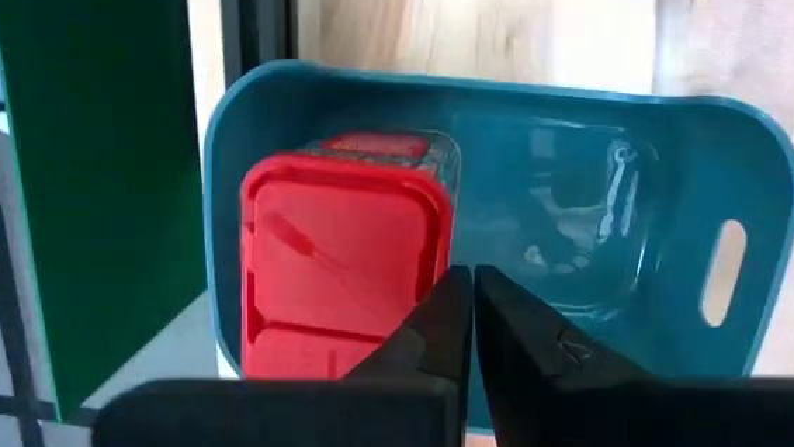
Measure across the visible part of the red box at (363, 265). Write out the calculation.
Actual span ≈ 4.7 cm
Edges: (240, 263), (446, 267)
Span in the image = √((446 - 240)² + (267 - 263)²) = 206 px
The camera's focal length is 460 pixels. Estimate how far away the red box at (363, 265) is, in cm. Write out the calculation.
Distance = focal length · actual span / span in the image = 460 · 4.7 / 206 = 10.5 cm
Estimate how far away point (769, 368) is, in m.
0.190
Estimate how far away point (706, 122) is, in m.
0.133
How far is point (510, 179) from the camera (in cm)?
17.5
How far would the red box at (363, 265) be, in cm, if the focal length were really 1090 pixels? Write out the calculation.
Distance = focal length · actual span / span in the image = 1090 · 4.7 / 206 = 24.9 cm
